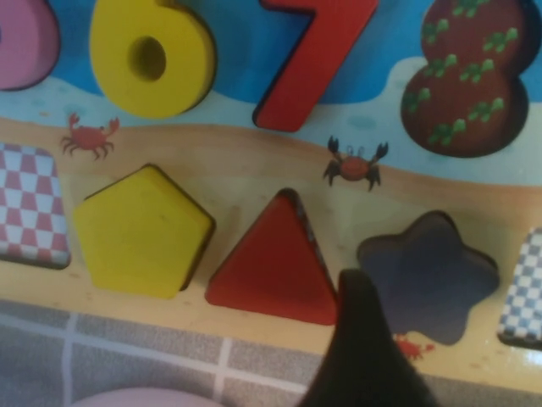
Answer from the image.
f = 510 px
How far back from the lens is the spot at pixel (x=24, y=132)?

Depth: 5.7 inches.

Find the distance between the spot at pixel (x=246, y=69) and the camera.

It's 5.2 inches away.

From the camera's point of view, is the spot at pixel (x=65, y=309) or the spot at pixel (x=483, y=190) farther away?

That's the spot at pixel (x=65, y=309).

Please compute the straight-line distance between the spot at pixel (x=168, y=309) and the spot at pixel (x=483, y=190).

Around 3.7 inches.

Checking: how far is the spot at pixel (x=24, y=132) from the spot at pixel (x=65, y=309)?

It comes to 2.2 inches.

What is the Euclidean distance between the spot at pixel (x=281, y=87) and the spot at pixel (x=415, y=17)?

Estimated: 1.4 inches.

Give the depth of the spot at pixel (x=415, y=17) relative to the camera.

Close to 4.9 inches.

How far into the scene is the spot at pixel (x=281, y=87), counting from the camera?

Somewhere near 5.0 inches.

